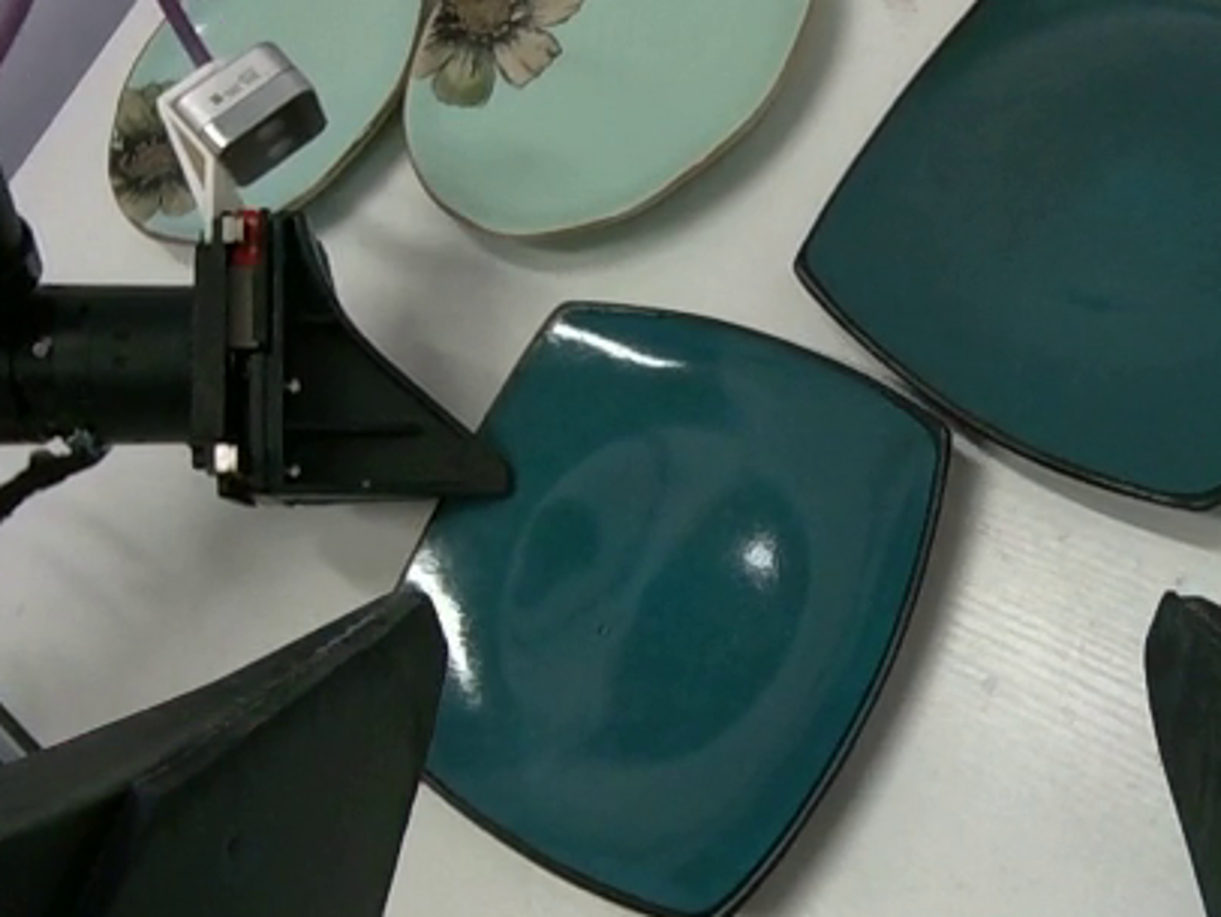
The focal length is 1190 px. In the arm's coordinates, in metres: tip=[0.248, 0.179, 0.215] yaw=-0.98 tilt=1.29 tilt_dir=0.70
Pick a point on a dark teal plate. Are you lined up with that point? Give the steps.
Dark teal plate: pixel (1189, 169)
Where the gripper would land, going straight down: (1079, 810)
Offset right in the image ~ 0.057 m
Offset up in the image ~ 0.191 m
Image right, in the arm's axes = (cos(yaw), sin(yaw)) = (cos(-0.98), sin(-0.98)) = (0.557, -0.830)
Image up, in the arm's axes = (-sin(yaw), cos(yaw)) = (0.830, 0.557)
Move = offset right * image right + offset up * image up = 0.057 * (0.557, -0.830) + 0.191 * (0.830, 0.557) = (0.190, 0.059) m
Goal = tip + move = (0.248, 0.179) + (0.190, 0.059) = (0.438, 0.238) m
Distance to move = sqrt(0.190**2 + 0.059**2) = 0.199 m
Lined up (within 0.02 m)? 0.199 >= 0.02, so no
